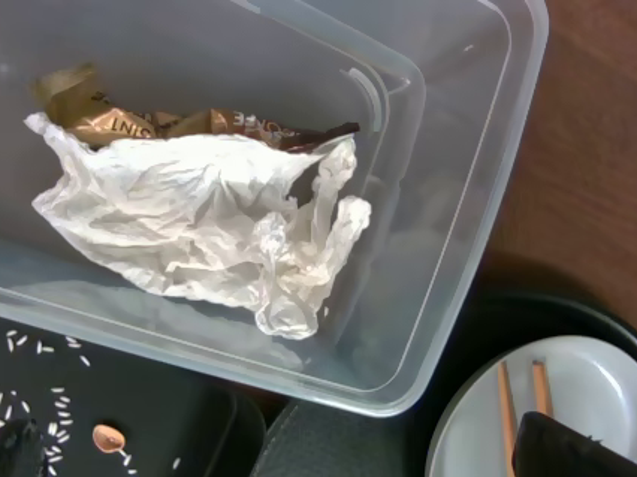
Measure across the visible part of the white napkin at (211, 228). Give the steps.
Real size ≈ 15.9 cm
Edges: (44, 217), (357, 239)
Size in pixels = √((357 - 44)² + (239 - 217)²) = 314 px
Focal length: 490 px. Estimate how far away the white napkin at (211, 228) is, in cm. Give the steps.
Depth = focal length × real size / size in pixels = 490 × 15.9 / 314 = 24.8 cm
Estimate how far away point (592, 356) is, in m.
0.330
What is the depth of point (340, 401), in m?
0.196
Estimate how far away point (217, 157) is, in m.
0.235
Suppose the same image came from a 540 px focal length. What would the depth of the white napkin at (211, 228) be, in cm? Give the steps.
Depth = focal length × real size / size in pixels = 540 × 15.9 / 314 = 27.3 cm
